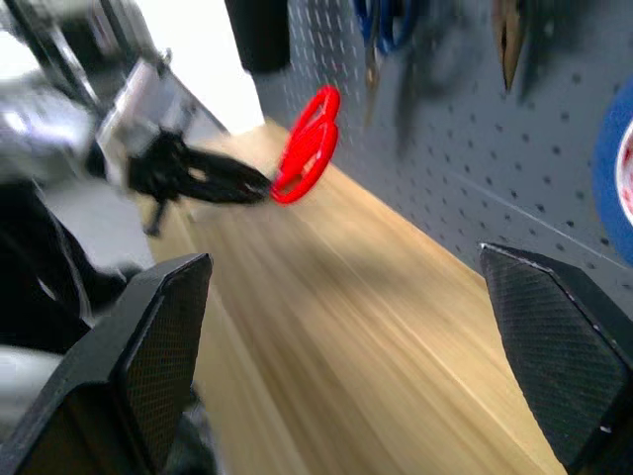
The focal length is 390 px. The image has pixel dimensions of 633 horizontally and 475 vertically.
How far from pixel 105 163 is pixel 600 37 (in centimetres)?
35.8

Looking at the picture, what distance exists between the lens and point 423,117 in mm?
363

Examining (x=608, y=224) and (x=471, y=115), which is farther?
(x=471, y=115)

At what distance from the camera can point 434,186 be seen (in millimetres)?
398

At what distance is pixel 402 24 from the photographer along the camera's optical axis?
1.032ft

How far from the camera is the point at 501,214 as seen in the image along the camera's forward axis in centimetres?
32.9

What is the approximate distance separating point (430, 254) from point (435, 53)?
0.20 metres

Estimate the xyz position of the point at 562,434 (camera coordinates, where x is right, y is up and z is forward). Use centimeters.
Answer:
(4.6, -3.6, 7.1)

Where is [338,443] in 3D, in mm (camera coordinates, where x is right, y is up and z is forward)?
(21, -157, 296)

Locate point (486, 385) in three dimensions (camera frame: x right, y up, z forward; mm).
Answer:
(139, -116, 307)

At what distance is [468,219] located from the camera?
373 mm

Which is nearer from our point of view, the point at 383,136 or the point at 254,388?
the point at 254,388

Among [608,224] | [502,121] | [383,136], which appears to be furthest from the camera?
[383,136]

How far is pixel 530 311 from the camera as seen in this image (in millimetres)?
80

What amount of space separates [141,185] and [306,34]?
0.30 metres

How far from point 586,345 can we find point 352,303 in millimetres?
334

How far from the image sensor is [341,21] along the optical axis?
41.2cm

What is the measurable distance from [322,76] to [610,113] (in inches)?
14.51

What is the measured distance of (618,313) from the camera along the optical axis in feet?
0.21

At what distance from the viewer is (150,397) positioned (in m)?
0.07

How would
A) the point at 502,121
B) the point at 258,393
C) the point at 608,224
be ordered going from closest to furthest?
the point at 608,224 → the point at 502,121 → the point at 258,393

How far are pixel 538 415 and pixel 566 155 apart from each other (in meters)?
0.23

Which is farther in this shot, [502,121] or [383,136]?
[383,136]
